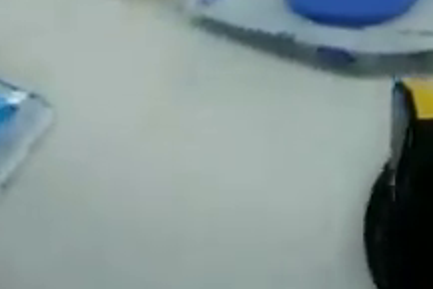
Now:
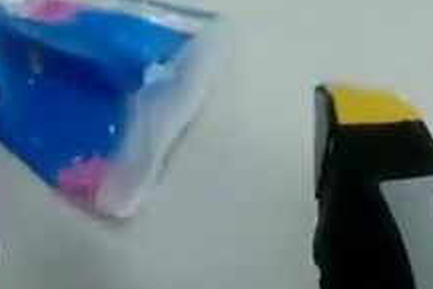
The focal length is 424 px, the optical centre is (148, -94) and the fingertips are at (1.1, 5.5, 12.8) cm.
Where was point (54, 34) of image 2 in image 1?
out of view
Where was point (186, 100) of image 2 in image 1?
[12, 155]
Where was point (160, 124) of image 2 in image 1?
out of view
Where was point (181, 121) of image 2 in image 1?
[9, 168]
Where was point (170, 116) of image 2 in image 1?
[2, 164]
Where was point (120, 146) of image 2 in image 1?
out of view
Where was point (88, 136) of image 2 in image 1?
out of view
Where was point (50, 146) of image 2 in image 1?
out of view
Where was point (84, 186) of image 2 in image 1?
out of view
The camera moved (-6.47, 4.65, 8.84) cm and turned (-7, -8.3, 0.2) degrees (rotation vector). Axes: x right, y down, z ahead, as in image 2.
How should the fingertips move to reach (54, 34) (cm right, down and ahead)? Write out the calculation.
Match in image 1: out of view, so can't triangulate
Estimated depth ≈ 18.4 cm
Right of the camera ≈ -4.3 cm
Down from the camera ≈ 5.9 cm
Offset = (right, down, depth) − fingertips = (-4.3, 5.9, 18.4) − (1.1, 5.5, 12.8) = (-5.4, 0.4, 5.6) cm
Between the fingers? no
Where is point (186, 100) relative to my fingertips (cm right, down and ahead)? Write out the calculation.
Match in image 1: (12, 155)
Lens distortion: too large to triangulate
Estimated depth ≈ 16.0 cm
Right of the camera ≈ 1.5 cm
Down from the camera ≈ 8.0 cm
Offset = (right, down, depth) − fingertips = (1.5, 8.0, 16.0) − (1.1, 5.5, 12.8) = (0.4, 2.5, 3.2) cm
Between the fingers? no
